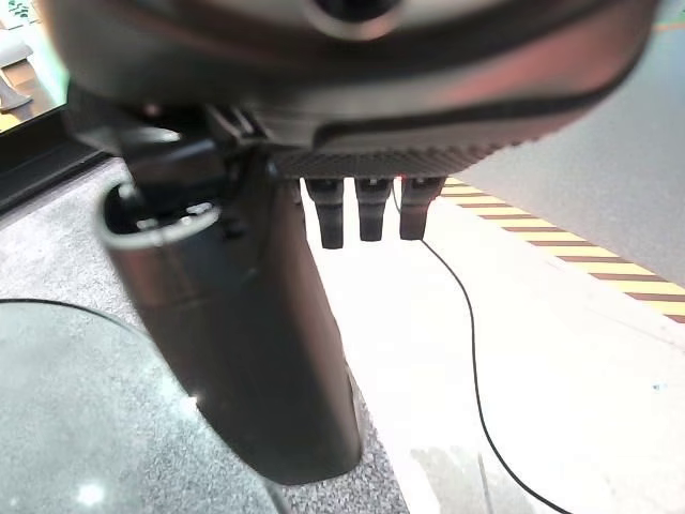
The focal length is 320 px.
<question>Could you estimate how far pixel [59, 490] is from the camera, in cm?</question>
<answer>45.0 cm.</answer>
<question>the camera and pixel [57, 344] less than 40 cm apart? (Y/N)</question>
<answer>N.</answer>
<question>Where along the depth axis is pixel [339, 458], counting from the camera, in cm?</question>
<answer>8.5 cm.</answer>
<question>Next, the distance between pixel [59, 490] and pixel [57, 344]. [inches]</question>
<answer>12.3 in.</answer>
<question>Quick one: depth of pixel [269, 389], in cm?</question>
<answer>6.8 cm.</answer>
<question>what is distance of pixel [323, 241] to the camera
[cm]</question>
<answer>15.3 cm.</answer>
